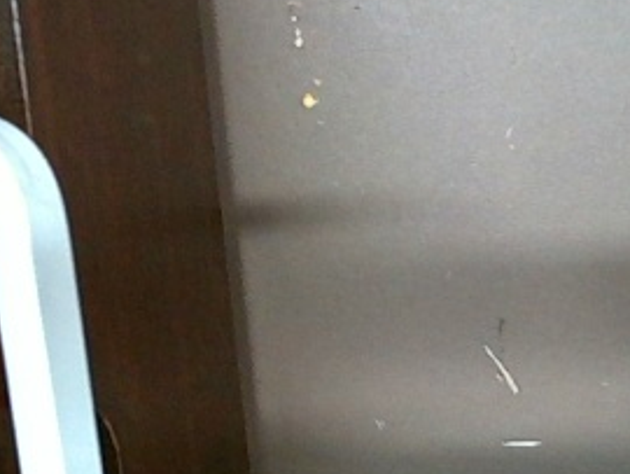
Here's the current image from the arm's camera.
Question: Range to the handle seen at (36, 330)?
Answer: 5.2 in.

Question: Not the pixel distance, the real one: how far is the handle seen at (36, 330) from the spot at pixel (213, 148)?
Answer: 5.9 in.

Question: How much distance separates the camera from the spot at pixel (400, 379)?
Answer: 11.3 in.

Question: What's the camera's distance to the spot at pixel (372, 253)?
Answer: 11.1 in.

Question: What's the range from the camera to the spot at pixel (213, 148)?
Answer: 10.9 in.

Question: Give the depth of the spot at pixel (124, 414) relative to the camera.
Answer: 8.4 in.

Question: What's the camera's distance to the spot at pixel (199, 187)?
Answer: 10.4 in.

